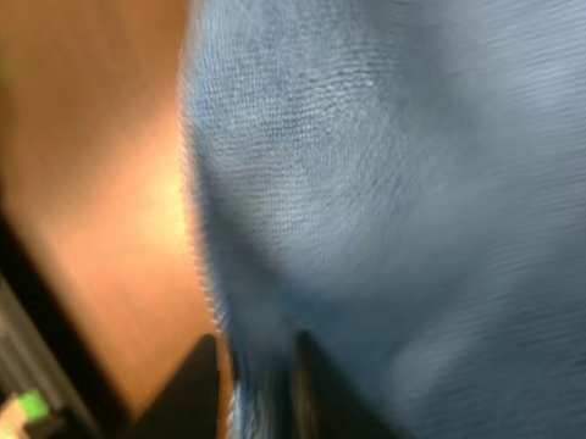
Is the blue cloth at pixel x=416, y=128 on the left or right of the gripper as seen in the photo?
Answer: Right.
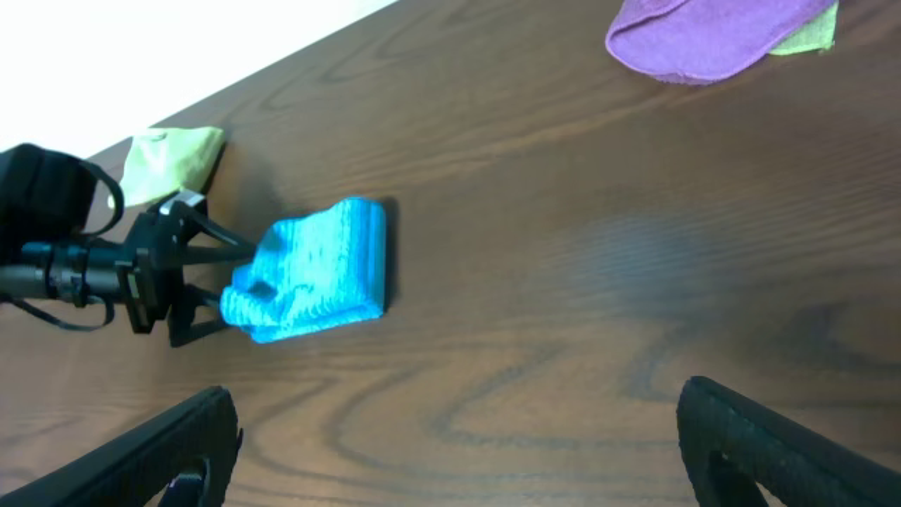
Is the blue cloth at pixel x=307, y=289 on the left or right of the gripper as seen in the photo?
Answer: Left.
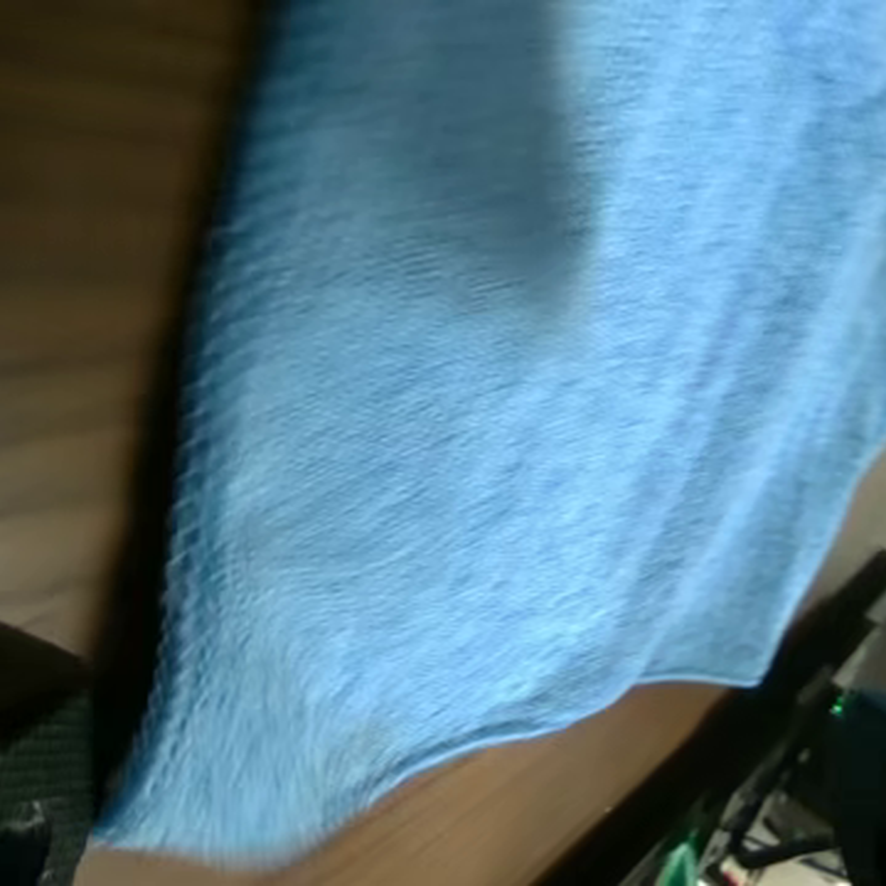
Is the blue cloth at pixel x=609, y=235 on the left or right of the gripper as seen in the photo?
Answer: Right.
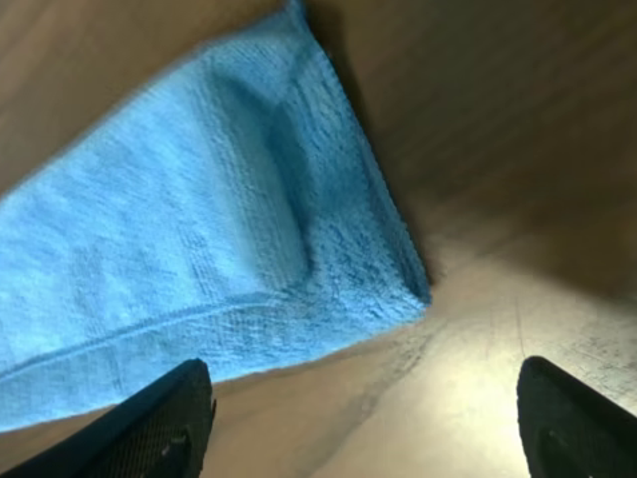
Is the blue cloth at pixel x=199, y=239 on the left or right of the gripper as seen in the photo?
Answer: Left.
